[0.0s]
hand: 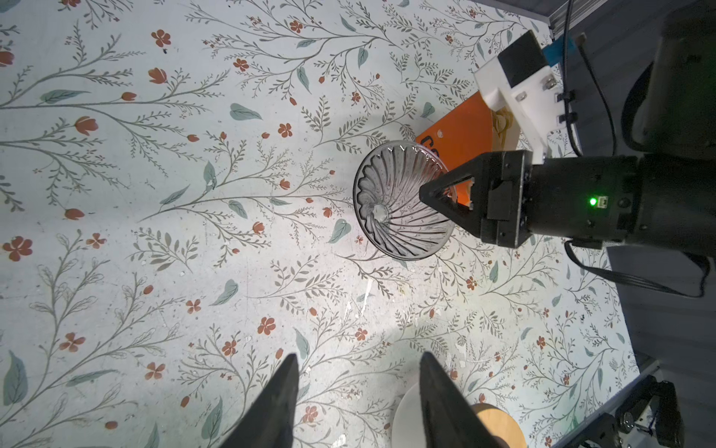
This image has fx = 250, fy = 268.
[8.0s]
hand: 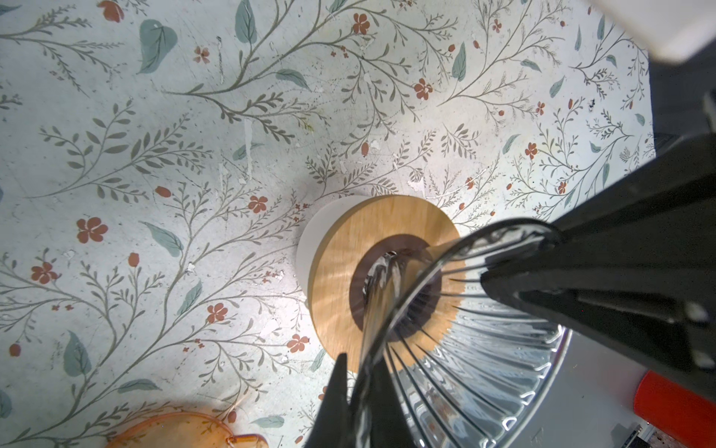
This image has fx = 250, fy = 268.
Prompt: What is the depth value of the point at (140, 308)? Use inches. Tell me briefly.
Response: That's 7.2 inches.

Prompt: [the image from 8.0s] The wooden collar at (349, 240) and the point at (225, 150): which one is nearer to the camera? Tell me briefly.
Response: That's the wooden collar at (349, 240).

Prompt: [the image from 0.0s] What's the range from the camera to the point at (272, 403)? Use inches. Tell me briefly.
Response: The camera is 2.7 inches from the point at (272, 403).

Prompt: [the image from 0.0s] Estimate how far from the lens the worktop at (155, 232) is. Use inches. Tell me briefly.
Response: The depth is 9.1 inches.

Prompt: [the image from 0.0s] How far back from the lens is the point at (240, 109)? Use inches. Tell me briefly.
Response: 10.8 inches.

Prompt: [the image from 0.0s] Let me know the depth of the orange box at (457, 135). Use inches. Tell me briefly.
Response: About 11.8 inches.

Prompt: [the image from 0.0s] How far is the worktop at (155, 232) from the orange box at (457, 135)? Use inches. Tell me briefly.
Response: My estimate is 13.0 inches.

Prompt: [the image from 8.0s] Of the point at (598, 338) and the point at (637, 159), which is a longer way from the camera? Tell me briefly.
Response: The point at (637, 159).

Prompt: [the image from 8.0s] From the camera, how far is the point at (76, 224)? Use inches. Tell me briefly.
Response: Somewhere near 6.4 inches.

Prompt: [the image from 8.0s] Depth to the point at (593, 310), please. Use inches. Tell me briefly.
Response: Maybe 3.8 inches.

